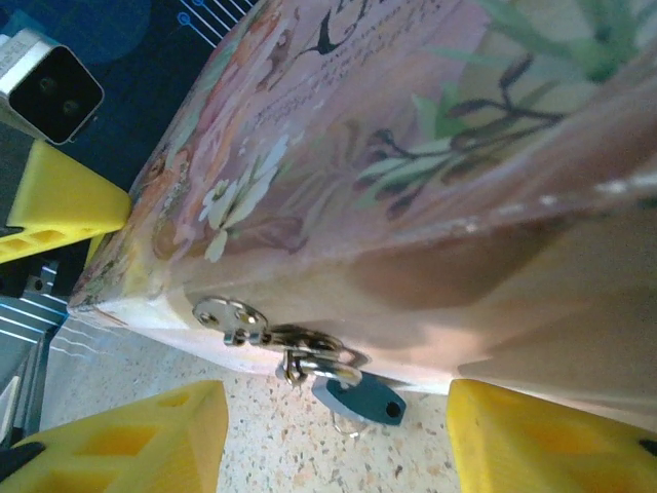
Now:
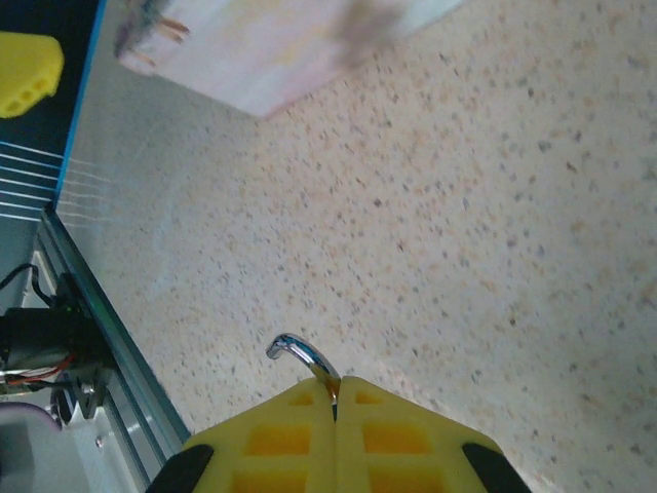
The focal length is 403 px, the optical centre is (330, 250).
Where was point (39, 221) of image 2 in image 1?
[36, 343]
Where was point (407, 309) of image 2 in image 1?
out of view
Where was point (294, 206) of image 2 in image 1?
out of view
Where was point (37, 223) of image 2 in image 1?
[33, 345]
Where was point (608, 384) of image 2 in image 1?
out of view
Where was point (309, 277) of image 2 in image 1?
out of view
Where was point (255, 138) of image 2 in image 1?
[229, 399]
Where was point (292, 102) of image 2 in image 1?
[278, 380]
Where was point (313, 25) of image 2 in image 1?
hidden
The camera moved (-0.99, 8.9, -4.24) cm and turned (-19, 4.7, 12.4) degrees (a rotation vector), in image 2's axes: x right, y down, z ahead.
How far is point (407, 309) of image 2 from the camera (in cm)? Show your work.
Match in image 1: out of view, so can't triangulate
Depth by eye ≈ 16.6 cm
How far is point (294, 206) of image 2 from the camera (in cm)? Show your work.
Match in image 1: out of view, so can't triangulate
Depth by eye ≈ 22.3 cm
